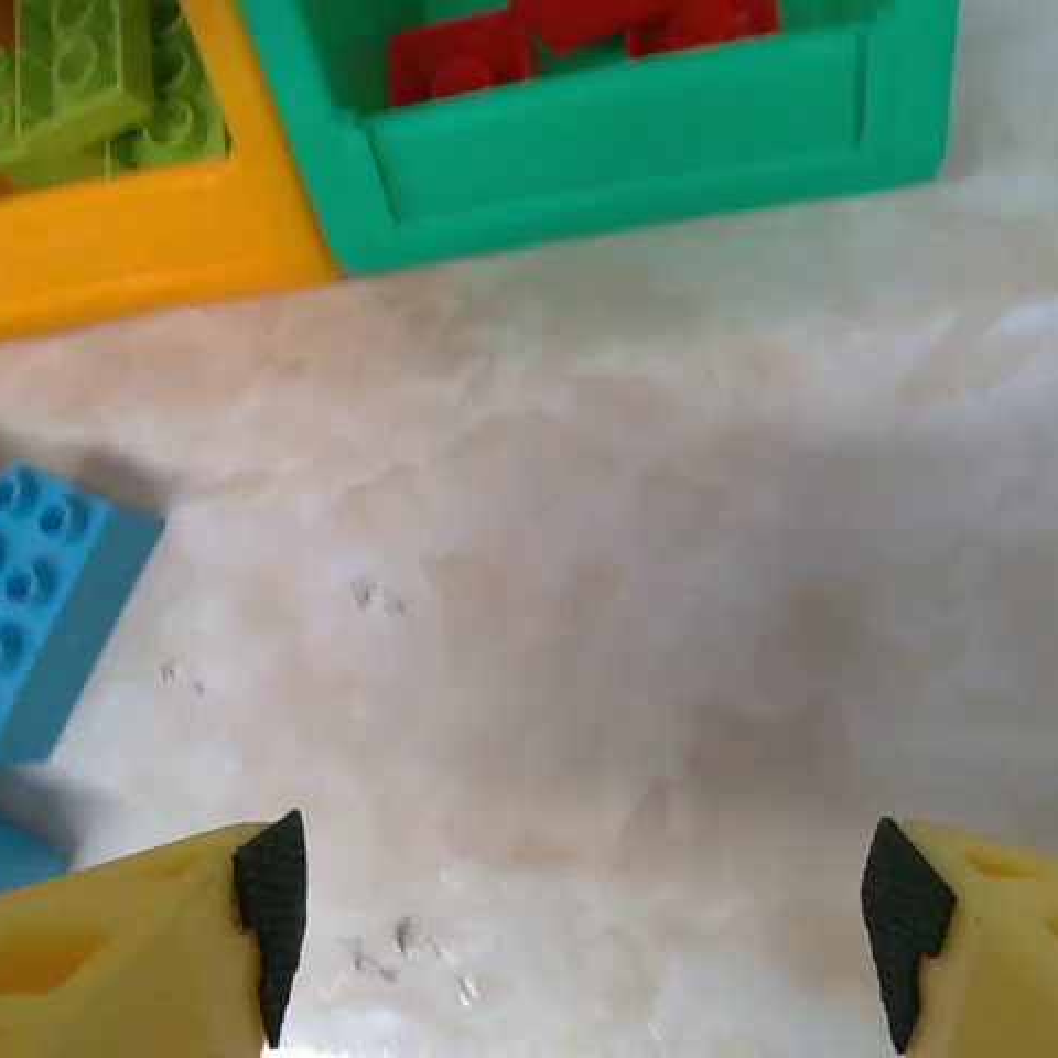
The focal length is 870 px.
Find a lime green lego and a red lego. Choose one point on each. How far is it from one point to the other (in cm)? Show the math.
Lime green lego: at (80, 49), depth ≈ 20.0 cm
Red lego: at (477, 54), depth ≈ 18.9 cm
Difference across the image ≈ 9.4 cm
Depth difference = 20.0 - 18.9 = 1.1 cm
Distance = sqrt(difference across the image^2 + depth difference^2) = sqrt(9.4^2 + 1.1^2) = 9.5 cm
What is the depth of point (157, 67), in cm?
20.9
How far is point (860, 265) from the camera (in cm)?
18.7
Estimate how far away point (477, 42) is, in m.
0.189
